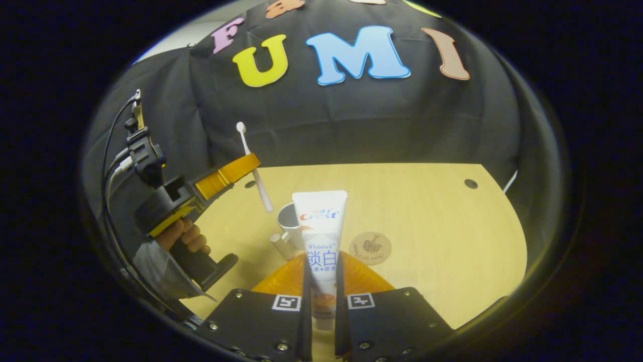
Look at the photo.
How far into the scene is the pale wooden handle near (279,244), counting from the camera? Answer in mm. Roughly 233mm.
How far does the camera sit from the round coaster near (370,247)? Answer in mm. About 292mm from the camera.
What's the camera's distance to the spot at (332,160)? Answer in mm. It's about 691mm away.
